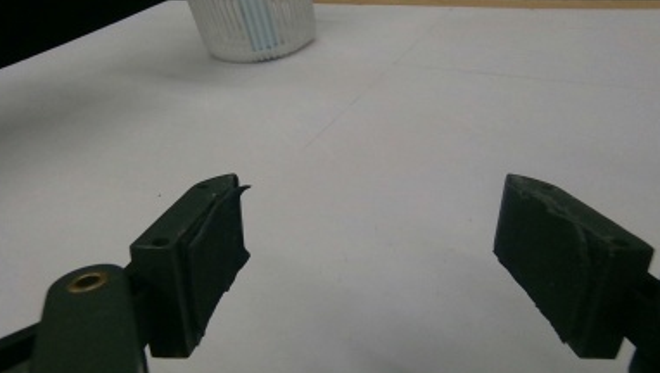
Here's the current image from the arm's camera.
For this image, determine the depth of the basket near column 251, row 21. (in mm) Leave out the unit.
341

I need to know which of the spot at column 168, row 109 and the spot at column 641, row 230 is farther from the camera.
spot at column 168, row 109

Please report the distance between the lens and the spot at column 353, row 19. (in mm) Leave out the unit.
427

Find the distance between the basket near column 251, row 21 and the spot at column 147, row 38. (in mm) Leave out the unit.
236

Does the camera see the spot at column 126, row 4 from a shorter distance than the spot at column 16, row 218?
no

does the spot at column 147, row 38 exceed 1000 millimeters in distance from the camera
no

